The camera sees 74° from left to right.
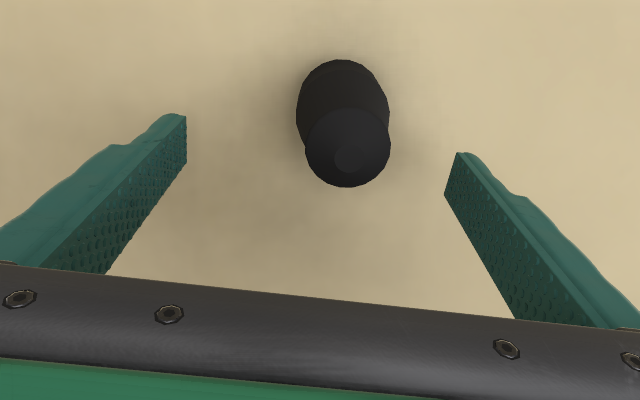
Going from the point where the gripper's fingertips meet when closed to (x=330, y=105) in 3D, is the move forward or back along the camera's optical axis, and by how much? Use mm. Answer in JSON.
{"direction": "back", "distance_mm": 32}

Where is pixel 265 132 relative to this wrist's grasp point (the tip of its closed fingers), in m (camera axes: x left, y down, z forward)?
(0.033, -0.019, 0.043)

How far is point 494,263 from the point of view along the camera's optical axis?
0.15m

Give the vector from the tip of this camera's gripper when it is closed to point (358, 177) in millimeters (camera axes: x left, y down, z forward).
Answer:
(-15, 12, -32)

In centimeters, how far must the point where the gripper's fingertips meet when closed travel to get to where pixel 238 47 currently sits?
7.8

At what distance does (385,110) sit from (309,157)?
4.6cm

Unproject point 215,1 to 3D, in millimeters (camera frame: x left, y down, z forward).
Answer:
(54, -102, 218)

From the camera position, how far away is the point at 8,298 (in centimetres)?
6.9

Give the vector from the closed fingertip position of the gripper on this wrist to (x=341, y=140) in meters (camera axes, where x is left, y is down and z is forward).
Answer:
(-0.008, -0.002, -0.042)

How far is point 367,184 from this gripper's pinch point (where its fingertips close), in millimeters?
67

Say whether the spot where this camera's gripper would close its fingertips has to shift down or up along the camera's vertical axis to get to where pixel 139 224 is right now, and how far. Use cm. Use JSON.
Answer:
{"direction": "down", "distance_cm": 3.0}

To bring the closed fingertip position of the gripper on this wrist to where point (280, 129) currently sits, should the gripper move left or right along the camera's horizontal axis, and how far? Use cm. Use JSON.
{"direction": "left", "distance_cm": 2.4}

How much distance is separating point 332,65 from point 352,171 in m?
0.08

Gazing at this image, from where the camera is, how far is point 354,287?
304mm

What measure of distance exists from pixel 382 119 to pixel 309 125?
0.03m

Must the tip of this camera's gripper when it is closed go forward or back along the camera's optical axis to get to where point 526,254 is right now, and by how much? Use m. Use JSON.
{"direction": "back", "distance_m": 0.073}

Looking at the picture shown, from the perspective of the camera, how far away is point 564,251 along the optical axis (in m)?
0.13

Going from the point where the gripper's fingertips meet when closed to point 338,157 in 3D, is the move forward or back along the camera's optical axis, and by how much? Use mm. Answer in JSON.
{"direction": "back", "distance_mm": 41}

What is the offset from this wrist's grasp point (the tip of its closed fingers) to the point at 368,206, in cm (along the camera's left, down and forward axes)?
(-3.1, 2.5, 6.6)

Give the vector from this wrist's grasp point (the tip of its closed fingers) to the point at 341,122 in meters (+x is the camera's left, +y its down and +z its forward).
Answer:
(-0.008, -0.009, -0.041)
